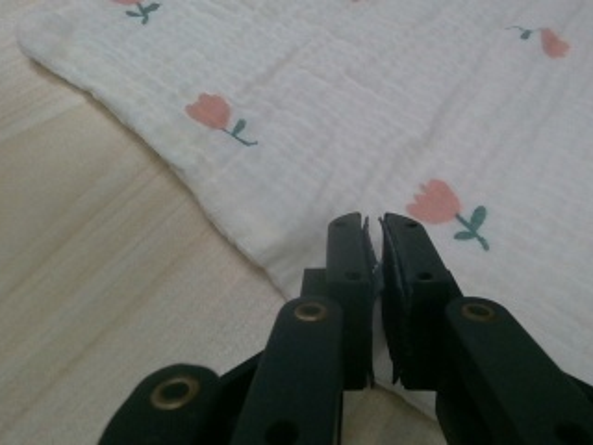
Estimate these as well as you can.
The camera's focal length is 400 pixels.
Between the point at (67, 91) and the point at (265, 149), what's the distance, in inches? 2.9 inches
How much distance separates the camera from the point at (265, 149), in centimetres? 13.7 centimetres
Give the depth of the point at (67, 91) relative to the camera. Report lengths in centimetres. 14.8 centimetres
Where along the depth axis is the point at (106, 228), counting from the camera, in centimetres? 12.2 centimetres
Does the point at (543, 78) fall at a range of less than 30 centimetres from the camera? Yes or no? yes
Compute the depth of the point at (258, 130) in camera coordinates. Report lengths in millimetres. 141 millimetres
